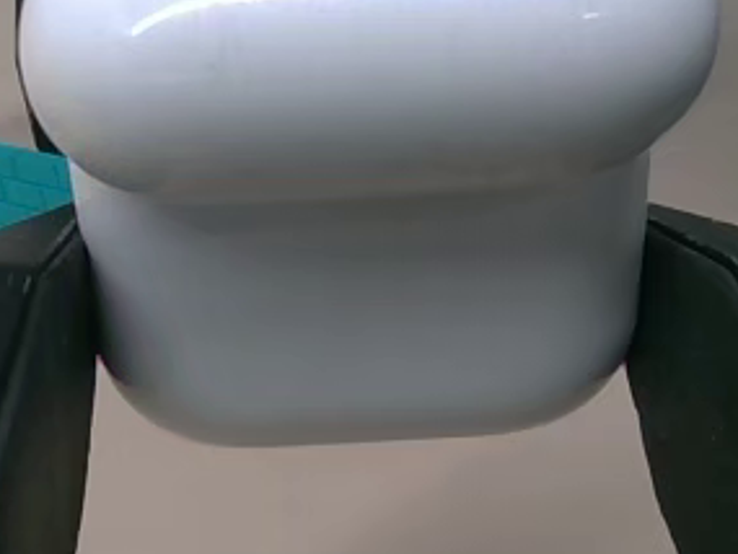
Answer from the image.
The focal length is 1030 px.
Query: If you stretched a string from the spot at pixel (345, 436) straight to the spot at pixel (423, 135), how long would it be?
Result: 3.3 centimetres.
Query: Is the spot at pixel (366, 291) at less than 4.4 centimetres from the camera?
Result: No.
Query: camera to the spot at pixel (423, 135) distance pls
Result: 7.1 centimetres.
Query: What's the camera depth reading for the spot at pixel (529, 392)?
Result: 9.2 centimetres.
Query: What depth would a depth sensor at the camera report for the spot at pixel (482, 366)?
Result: 9.0 centimetres.
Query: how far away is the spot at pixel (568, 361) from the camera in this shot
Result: 9.0 centimetres.
